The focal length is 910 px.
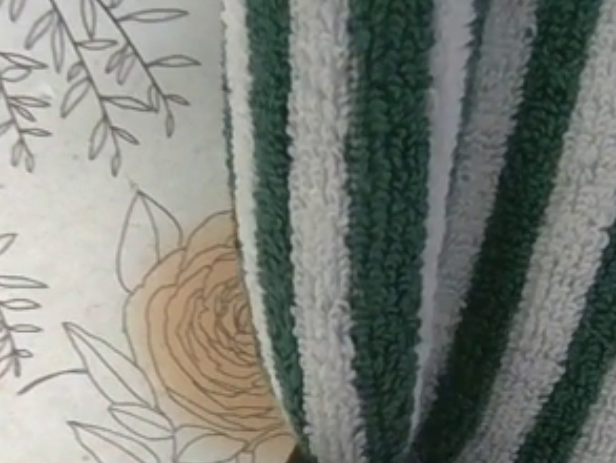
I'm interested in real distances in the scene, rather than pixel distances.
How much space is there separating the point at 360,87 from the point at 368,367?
0.034 meters

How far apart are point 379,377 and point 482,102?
1.57 inches

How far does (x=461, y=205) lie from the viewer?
12.8 cm

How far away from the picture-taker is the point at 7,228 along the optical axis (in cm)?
14.4

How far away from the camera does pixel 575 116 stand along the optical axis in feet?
0.409

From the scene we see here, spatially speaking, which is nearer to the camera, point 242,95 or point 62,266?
point 242,95

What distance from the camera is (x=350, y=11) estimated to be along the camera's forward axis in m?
0.110

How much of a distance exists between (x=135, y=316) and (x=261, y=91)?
0.050m

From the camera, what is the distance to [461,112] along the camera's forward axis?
12.2 cm

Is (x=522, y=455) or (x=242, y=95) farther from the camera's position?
(x=522, y=455)

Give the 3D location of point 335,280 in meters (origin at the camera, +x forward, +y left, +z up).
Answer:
(0.113, -0.004, -0.006)

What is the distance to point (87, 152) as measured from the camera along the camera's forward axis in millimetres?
141

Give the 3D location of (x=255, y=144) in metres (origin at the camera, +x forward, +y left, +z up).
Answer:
(0.117, 0.006, 0.011)

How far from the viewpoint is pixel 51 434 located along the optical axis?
0.501ft

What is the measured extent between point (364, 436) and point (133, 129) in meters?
0.058

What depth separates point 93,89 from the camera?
13.9cm

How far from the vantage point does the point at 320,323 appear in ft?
0.375

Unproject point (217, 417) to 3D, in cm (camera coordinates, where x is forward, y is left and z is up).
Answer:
(15.1, 1.5, -3.1)

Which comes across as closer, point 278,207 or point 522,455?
point 278,207

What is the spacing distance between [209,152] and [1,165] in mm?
31
